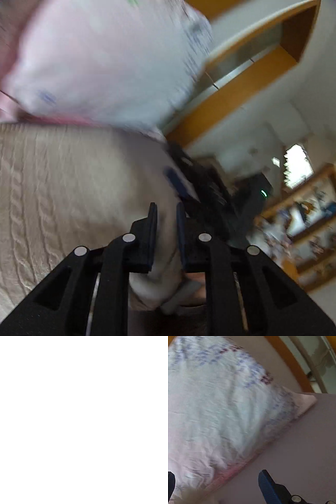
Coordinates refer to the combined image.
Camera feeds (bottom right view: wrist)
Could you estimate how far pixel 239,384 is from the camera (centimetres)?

Approx. 26.3 centimetres.

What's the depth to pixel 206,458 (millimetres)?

Approx. 274 millimetres.

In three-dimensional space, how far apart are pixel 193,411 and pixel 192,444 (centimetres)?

Approx. 7.2 centimetres.

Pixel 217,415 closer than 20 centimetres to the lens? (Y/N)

N.

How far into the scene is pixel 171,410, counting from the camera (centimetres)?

Approx. 24.0 centimetres.

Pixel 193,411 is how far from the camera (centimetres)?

Approx. 25.1 centimetres.

